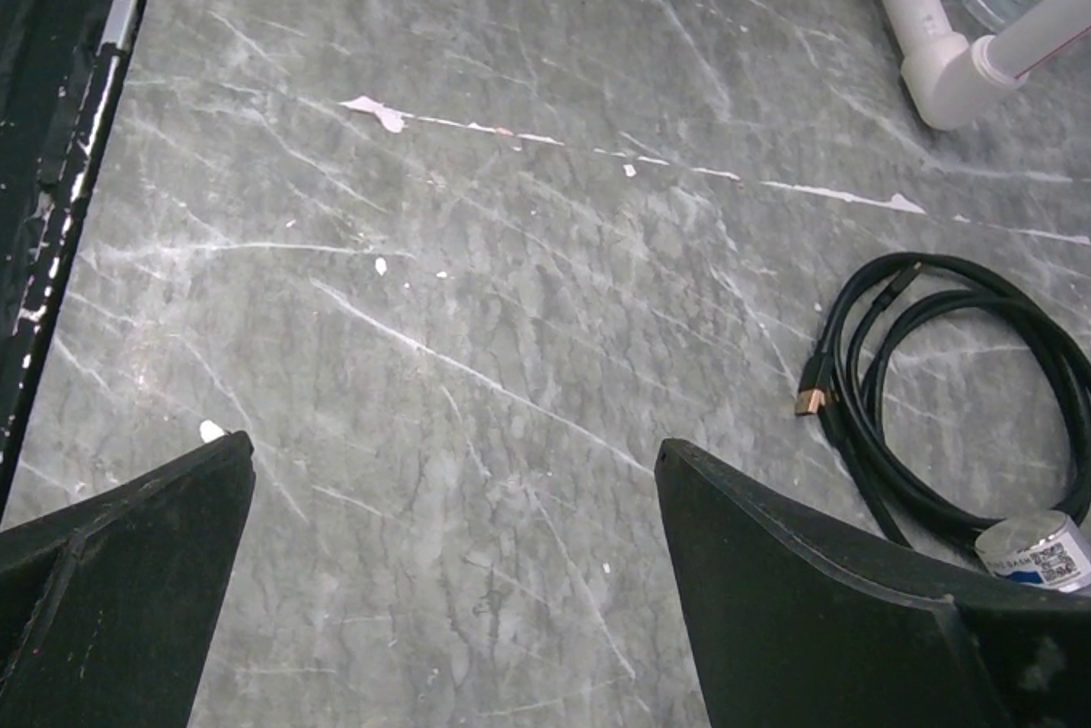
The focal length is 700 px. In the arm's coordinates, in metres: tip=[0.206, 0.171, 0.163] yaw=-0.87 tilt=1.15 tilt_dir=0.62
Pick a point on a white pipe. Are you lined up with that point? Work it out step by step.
White pipe: at (1050, 34)
Spot straight below the gripper: (401, 513)
Gap right in the image ≈ 0.302 m
Gap up in the image ≈ 0.224 m
Image right, in the arm's axes = (cos(yaw), sin(yaw)) = (cos(-0.87), sin(-0.87)) = (0.645, -0.764)
Image up, in the arm's axes = (-sin(yaw), cos(yaw)) = (0.764, 0.645)
Move = gap right × image right + gap up × image up = 0.302 × (0.645, -0.764) + 0.224 × (0.764, 0.645) = (0.366, -0.086) m
Target = tip + move = (0.206, 0.171) + (0.366, -0.086) = (0.572, 0.085) m
Distance to move = √(0.366² + (-0.086)²) = 0.376 m
Lined up (within 0.02 m)? 0.376 ≥ 0.02, so no
